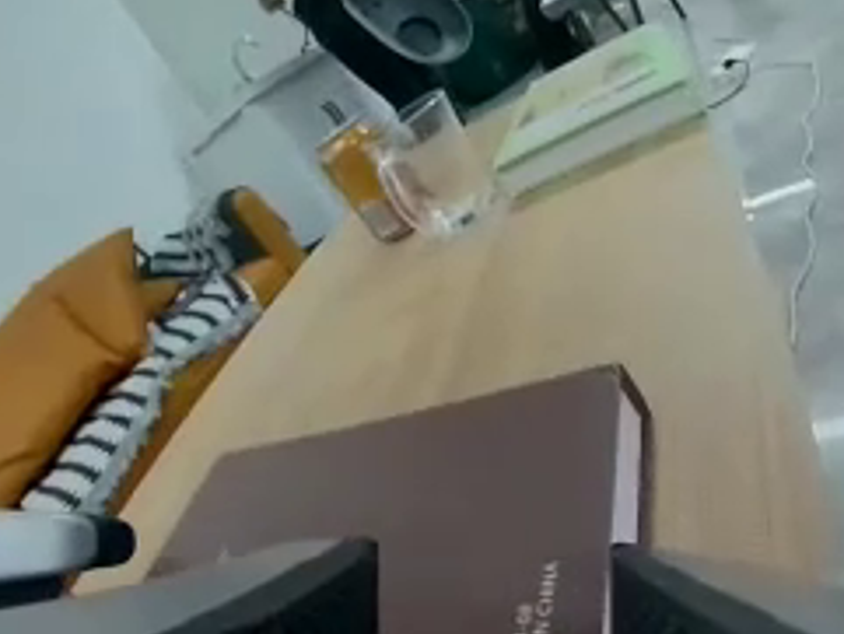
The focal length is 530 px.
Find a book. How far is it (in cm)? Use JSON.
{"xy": [635, 85], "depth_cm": 38.1}
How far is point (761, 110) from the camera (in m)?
1.30
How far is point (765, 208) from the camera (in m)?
0.98
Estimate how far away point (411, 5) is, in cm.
187.3
